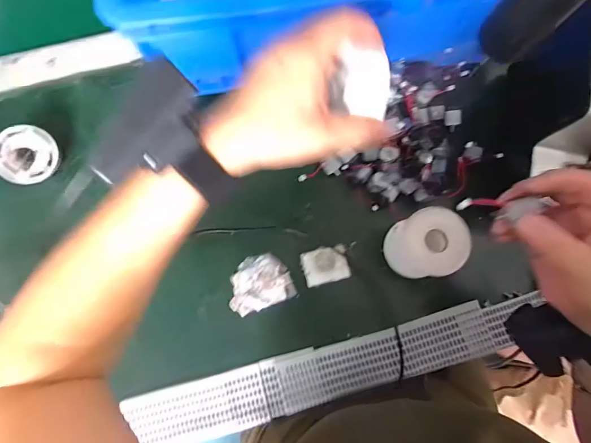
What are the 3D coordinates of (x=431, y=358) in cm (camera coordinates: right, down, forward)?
(13.9, 14.0, 37.8)

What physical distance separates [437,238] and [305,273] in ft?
0.451

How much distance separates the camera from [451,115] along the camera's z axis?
415 millimetres

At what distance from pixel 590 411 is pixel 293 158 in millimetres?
350

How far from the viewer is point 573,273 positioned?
241 millimetres

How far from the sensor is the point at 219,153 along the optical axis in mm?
229

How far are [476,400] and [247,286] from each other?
33.3cm

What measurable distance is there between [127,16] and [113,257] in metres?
0.204

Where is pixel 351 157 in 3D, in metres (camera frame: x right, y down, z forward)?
(0.060, -0.069, 0.398)

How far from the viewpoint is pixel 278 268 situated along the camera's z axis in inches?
15.57

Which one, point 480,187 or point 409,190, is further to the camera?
point 480,187

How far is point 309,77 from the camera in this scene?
0.718 ft

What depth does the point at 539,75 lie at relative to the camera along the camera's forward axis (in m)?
0.361

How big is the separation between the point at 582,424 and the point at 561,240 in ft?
0.717

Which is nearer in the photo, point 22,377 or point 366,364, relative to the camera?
point 22,377

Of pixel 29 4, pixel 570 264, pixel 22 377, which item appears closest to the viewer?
pixel 22 377

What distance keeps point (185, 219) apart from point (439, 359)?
297 mm

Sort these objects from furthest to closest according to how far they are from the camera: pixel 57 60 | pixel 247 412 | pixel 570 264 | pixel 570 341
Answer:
1. pixel 57 60
2. pixel 247 412
3. pixel 570 341
4. pixel 570 264

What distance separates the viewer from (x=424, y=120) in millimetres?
415

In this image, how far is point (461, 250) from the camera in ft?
1.120

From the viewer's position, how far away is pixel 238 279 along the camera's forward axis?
393mm

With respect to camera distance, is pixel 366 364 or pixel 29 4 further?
pixel 29 4

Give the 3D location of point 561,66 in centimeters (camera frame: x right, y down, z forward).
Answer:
(23.3, -13.6, 32.4)
